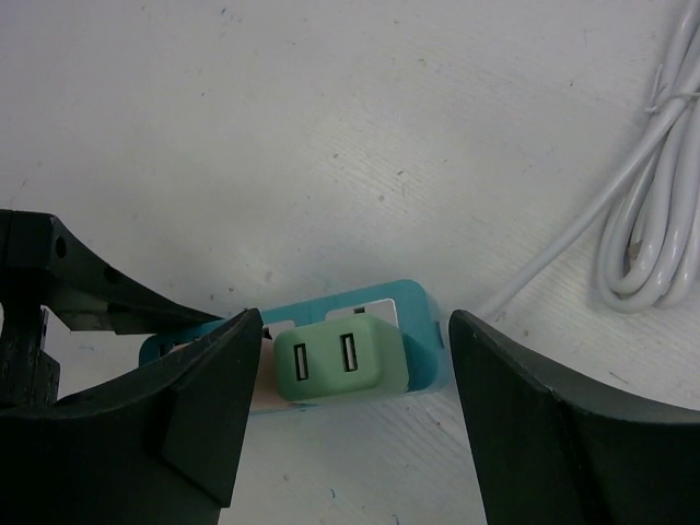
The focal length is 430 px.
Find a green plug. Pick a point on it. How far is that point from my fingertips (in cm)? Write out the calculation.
Where the fingertips would meet: pixel (354, 321), depth ≈ 14.9 cm
Green plug: pixel (348, 358), depth ≈ 15.5 cm
Forward = object depth - fingertip depth = 15.5 - 14.9 = 0.6 cm
Right of the fingertips ≈ -0.2 cm
Down from the fingertips ≈ 1.4 cm
Distance = √(forward² + right² + down²) = √(0.6² + (-0.2)² + 1.4²) = 1.5 cm
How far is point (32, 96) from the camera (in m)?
0.37
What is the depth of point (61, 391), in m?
0.32
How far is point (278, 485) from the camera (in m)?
0.26
